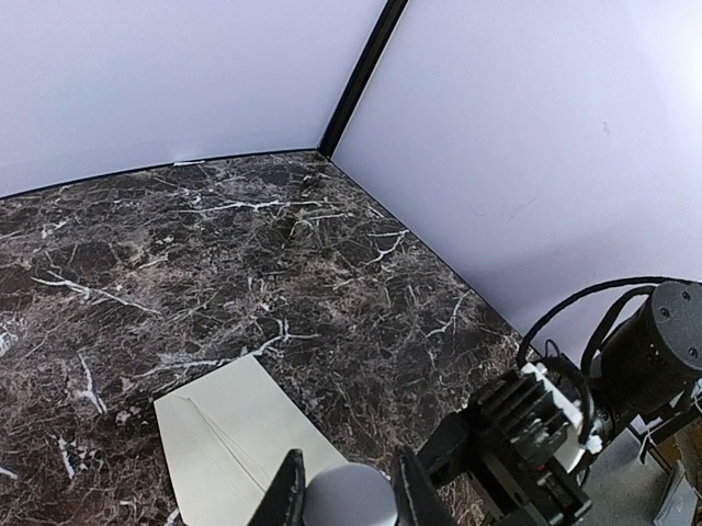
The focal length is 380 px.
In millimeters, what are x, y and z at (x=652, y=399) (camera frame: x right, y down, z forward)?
(173, 75, 151)

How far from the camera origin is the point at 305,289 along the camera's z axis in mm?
517

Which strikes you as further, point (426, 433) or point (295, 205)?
point (295, 205)

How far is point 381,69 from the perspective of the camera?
776mm

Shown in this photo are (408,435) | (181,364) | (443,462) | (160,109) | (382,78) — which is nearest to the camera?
(443,462)

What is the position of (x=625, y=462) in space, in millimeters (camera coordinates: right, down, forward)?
(533, 373, 497)

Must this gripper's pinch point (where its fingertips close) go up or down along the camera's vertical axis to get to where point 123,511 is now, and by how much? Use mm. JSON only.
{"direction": "down", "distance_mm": 153}

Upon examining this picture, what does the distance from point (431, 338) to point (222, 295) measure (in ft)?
1.009

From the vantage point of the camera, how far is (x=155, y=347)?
35.9 centimetres

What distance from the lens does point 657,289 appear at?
0.156 metres

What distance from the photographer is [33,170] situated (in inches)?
16.68

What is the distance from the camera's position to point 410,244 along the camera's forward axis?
717 millimetres

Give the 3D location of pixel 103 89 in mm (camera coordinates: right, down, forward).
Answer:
(-348, -256, 433)

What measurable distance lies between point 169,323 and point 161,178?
0.946 feet

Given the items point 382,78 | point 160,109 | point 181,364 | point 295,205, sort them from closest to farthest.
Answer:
point 181,364 < point 160,109 < point 295,205 < point 382,78

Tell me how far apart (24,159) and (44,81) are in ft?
0.400

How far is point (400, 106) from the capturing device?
2.532 ft

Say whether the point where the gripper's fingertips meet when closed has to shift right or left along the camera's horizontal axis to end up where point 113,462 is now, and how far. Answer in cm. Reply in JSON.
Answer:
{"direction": "left", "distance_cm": 20.4}

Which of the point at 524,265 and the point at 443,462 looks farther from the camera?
the point at 524,265

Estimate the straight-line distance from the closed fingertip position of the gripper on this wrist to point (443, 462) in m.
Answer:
0.097

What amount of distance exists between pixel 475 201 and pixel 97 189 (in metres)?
0.684

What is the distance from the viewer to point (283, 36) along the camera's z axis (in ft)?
1.957

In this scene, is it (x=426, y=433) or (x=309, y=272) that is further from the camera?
(x=309, y=272)

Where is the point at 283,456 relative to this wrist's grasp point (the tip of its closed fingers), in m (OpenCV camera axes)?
(-0.059, 0.133, 0.239)

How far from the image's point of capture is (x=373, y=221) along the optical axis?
2.359 ft

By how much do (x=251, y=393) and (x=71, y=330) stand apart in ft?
0.681

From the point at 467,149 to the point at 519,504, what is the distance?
674 millimetres
